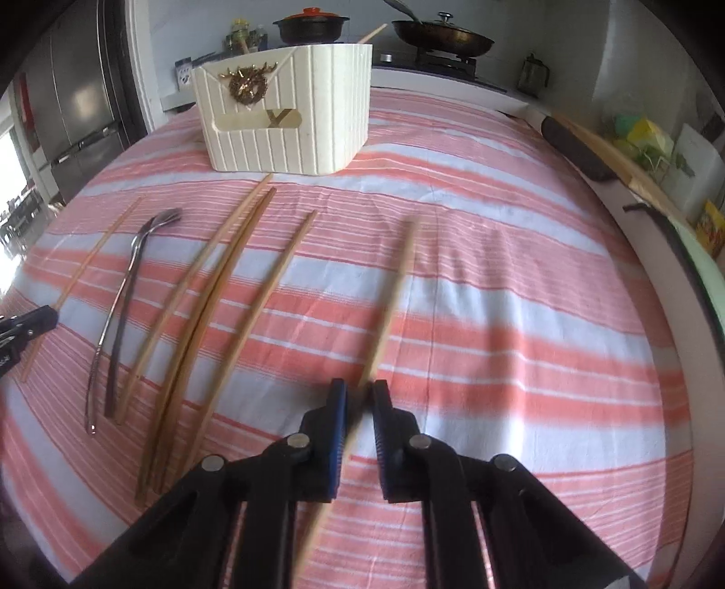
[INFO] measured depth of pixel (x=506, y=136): 34.9cm.
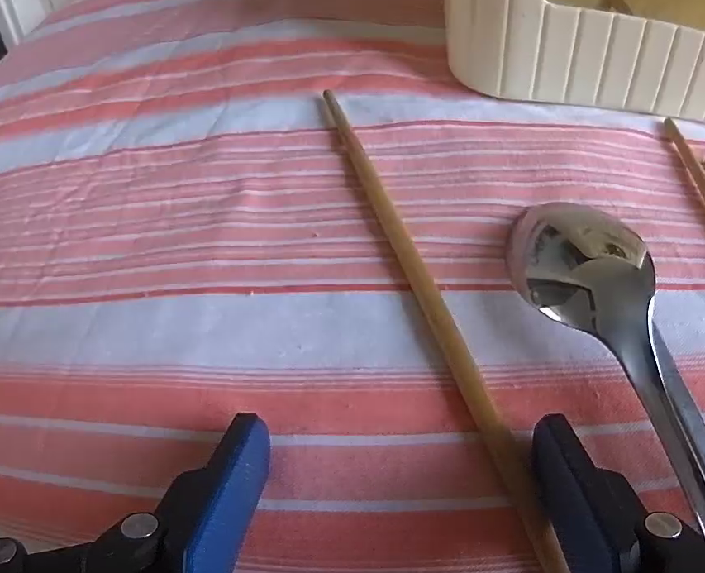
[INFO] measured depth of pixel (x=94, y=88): 25.0cm.
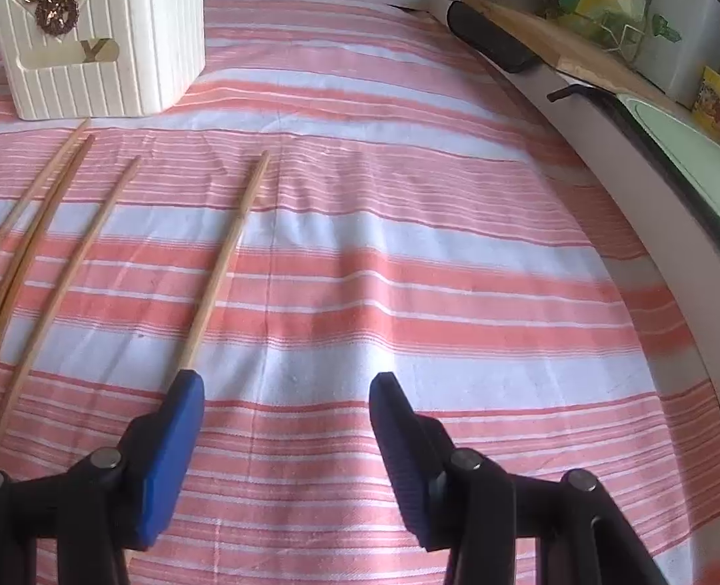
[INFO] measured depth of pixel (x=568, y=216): 26.1cm.
